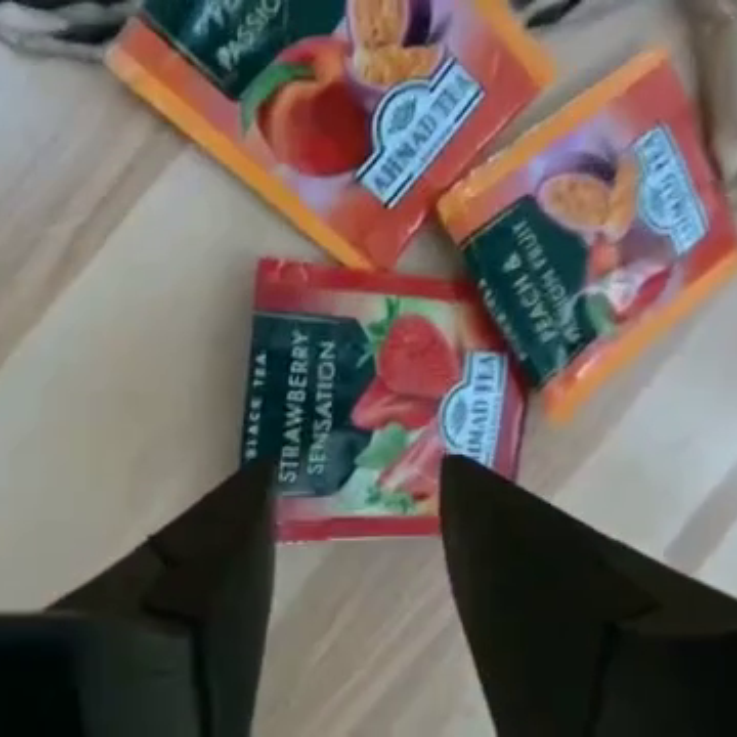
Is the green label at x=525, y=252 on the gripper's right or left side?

Right

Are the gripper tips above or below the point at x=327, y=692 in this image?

Above

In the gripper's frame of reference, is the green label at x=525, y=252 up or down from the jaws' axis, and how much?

Up by 2.8 cm

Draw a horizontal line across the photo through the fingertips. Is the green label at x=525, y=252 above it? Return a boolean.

True

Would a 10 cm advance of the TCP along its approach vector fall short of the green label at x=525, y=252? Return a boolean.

False

